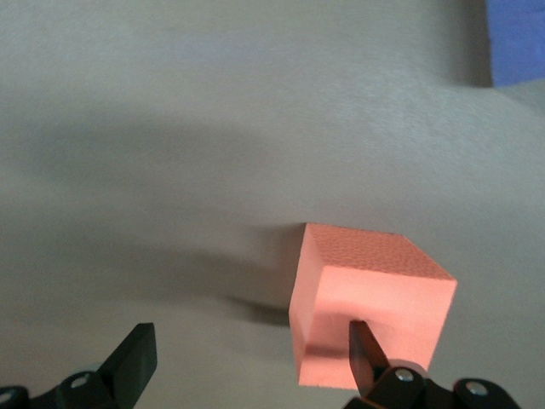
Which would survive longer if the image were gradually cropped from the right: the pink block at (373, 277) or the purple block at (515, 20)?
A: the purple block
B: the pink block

B: the pink block

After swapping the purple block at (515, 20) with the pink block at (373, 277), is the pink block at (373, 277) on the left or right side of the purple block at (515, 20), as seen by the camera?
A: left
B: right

B: right

